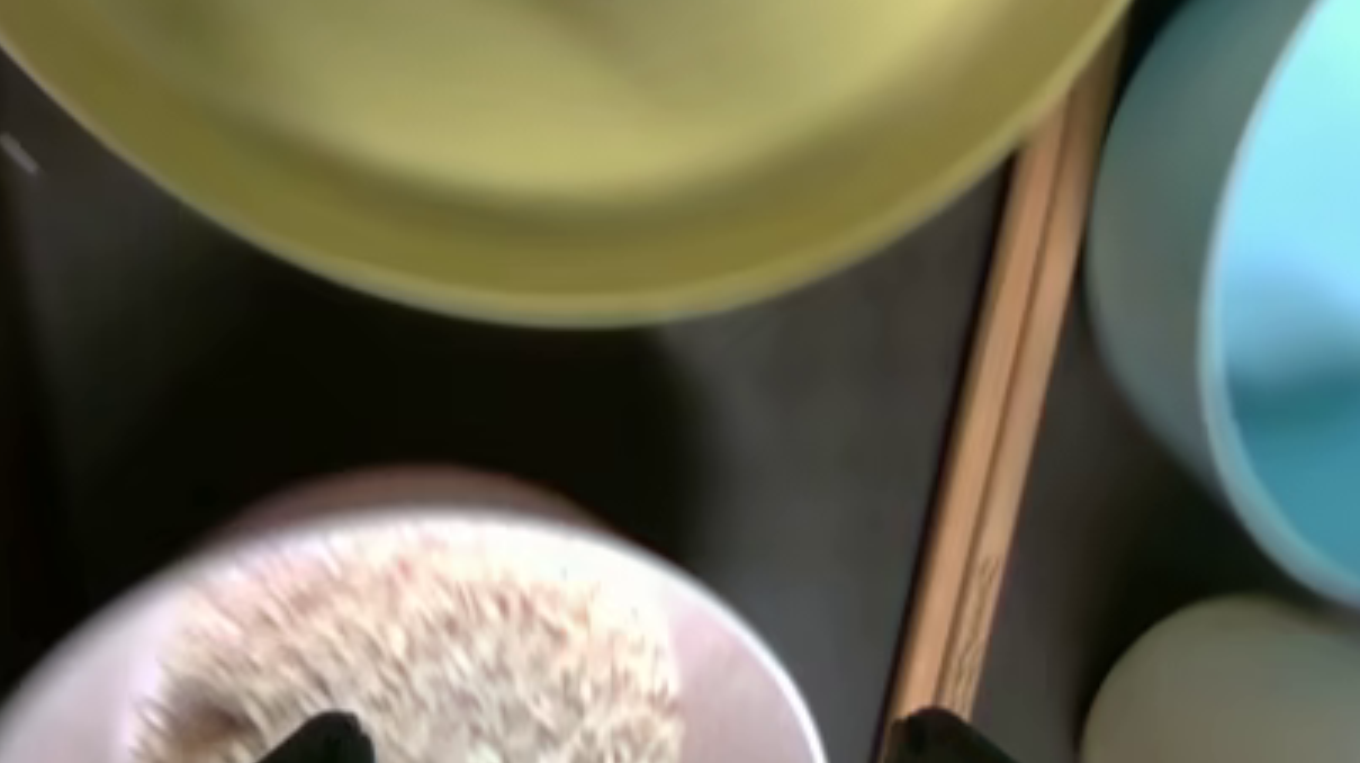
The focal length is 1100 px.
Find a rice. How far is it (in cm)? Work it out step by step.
Pixel: (460, 629)
Opposite edges: (133, 751), (680, 751)
Apparent span = 680 − 133 = 547 px
Real span ≈ 9.0 cm
Distance = focal length × real span ÷ apparent span = 1100 × 9.0 ÷ 547 = 18.1 cm
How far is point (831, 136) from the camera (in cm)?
17.7
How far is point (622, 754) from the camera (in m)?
0.19
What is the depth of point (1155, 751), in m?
0.20
